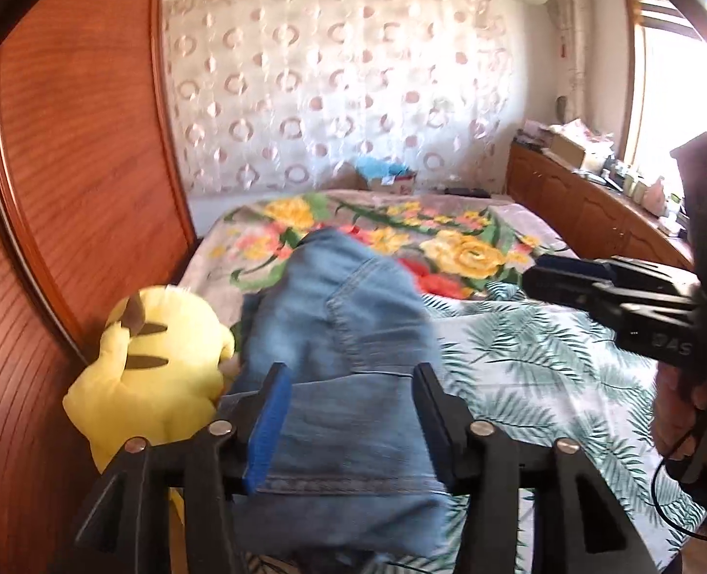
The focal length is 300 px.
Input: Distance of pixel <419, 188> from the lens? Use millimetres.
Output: That's 1923 millimetres.
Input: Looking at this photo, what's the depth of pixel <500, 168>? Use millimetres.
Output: Close to 1877 millimetres.
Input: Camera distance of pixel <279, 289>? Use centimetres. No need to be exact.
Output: 24 centimetres from the camera.
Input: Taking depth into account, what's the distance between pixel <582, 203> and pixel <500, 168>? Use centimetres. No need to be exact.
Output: roughly 74 centimetres
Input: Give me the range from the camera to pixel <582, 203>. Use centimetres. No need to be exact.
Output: Depth: 128 centimetres.
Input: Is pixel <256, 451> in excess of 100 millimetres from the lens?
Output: No.
